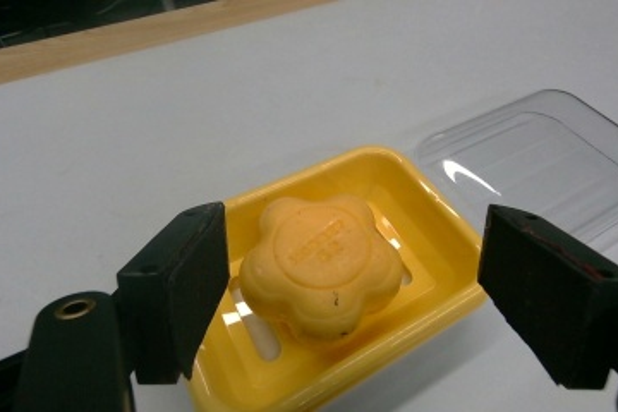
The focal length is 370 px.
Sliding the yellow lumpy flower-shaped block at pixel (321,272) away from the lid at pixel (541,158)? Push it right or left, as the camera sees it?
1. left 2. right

1. left

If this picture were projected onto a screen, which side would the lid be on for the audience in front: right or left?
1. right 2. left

1. right

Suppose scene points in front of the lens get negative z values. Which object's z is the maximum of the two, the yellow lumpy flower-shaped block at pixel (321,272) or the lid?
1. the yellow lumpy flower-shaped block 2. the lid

1. the yellow lumpy flower-shaped block

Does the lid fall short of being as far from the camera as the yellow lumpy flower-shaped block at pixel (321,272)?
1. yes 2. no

2. no

